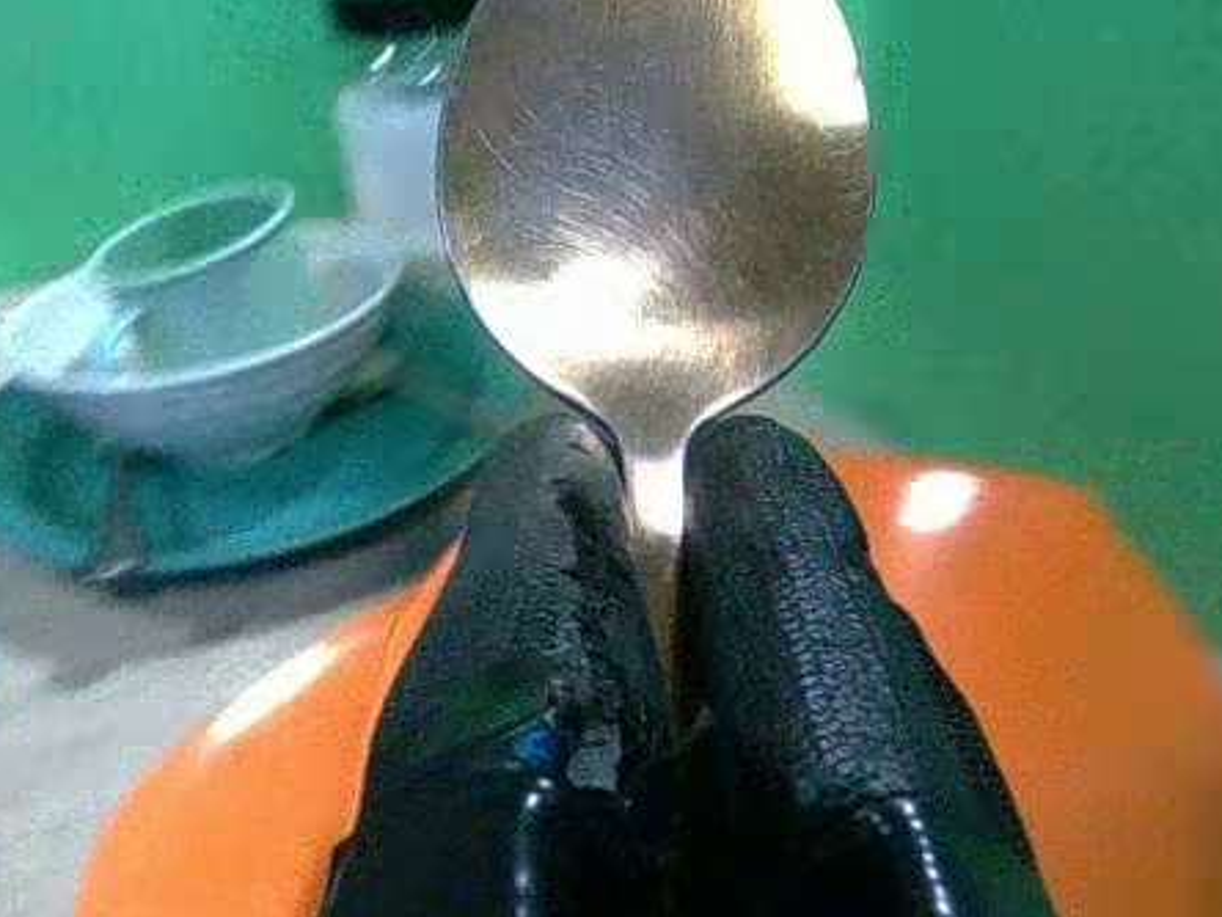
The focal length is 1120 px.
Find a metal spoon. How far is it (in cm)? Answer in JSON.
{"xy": [653, 147], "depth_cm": 11.4}
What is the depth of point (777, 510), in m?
0.078
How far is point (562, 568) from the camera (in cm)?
6.9
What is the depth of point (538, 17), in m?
0.116
